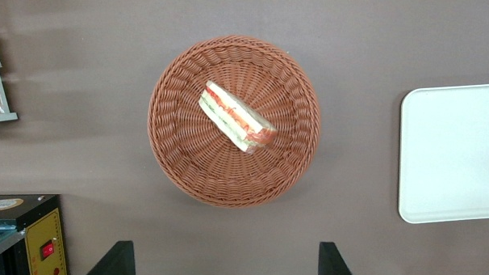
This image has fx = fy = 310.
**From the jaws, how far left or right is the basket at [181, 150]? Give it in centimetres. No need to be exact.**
Probably 12 centimetres left.

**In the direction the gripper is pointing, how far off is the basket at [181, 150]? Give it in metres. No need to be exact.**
Roughly 0.42 metres ahead of the tips.

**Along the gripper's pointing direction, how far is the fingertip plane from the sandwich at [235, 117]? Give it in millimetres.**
331 millimetres from the fingertips.

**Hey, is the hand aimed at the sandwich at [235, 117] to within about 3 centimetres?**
No

